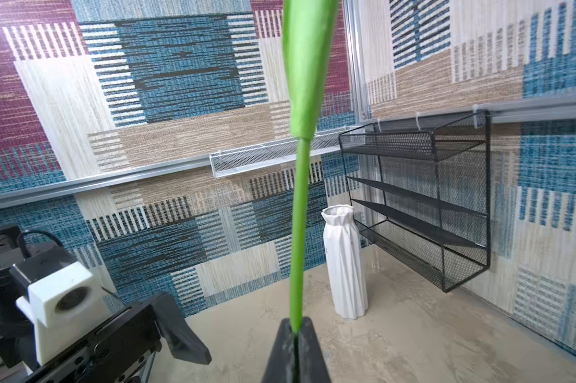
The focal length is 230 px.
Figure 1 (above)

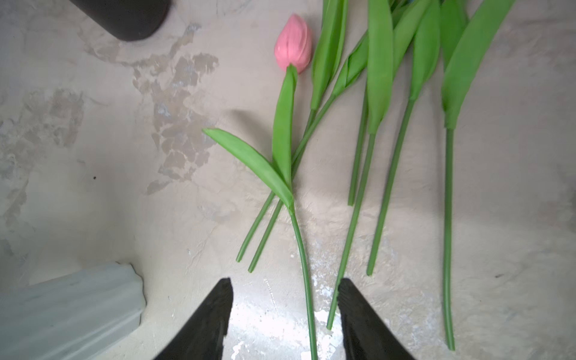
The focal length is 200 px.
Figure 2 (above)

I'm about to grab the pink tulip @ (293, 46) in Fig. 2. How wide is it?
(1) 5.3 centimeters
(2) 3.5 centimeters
2
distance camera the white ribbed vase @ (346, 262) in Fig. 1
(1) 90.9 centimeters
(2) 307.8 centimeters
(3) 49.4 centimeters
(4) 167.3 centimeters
3
